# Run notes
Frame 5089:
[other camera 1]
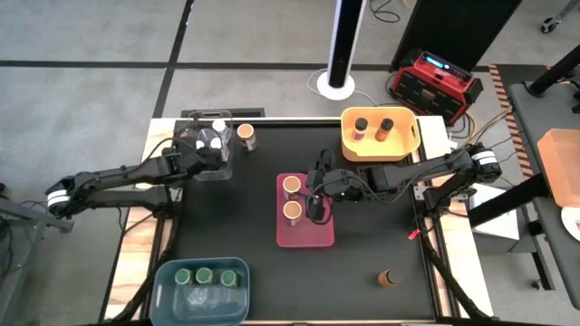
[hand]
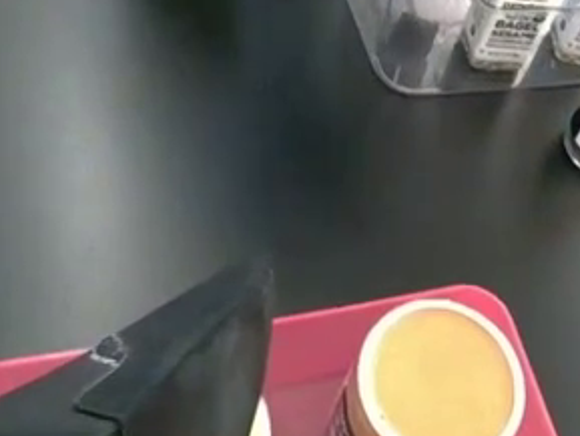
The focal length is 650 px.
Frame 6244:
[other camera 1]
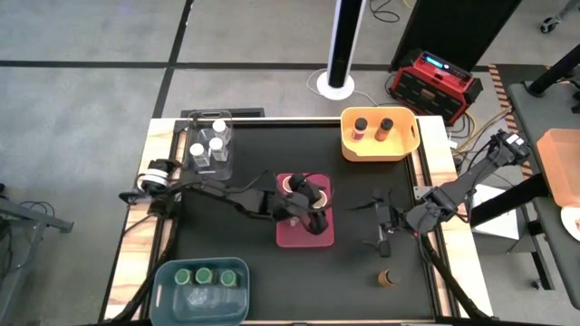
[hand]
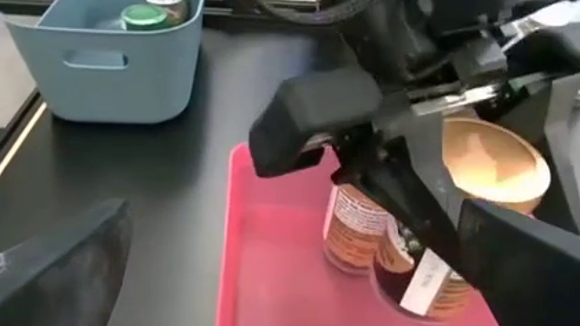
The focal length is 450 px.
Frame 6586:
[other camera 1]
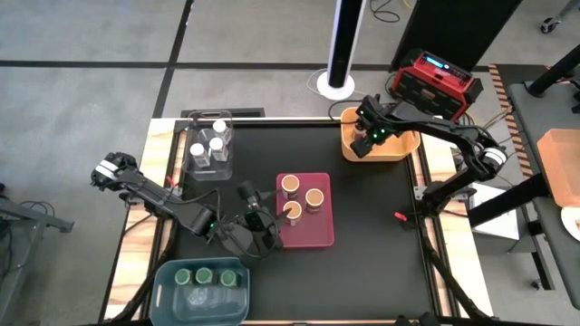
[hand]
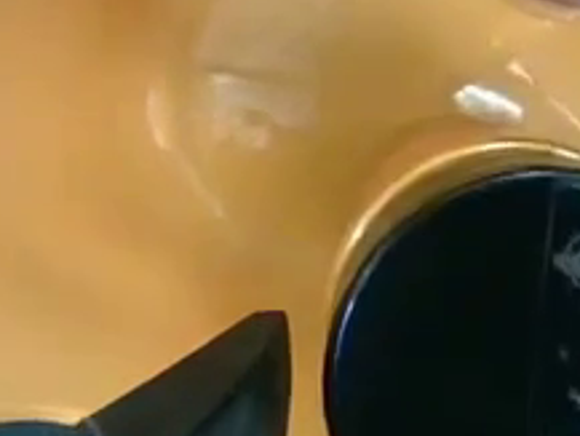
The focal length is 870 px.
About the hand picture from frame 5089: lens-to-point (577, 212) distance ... 0.405 m.
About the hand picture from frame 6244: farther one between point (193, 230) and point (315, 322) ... Point (193, 230).
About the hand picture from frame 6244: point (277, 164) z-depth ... 0.199 m.
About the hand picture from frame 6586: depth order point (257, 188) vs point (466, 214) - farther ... Point (257, 188).
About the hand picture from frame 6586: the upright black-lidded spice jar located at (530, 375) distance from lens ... 0.094 m.
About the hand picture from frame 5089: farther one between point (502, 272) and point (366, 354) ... Point (502, 272).
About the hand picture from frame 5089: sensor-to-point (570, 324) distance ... 0.359 m.
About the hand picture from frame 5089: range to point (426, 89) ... 0.441 m.
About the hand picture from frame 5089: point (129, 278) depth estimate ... 0.354 m.
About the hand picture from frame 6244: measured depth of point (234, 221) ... 0.344 m.
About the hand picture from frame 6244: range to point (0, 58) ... 2.051 m.
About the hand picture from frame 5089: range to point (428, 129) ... 0.432 m.
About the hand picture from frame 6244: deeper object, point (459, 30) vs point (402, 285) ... Point (402, 285).
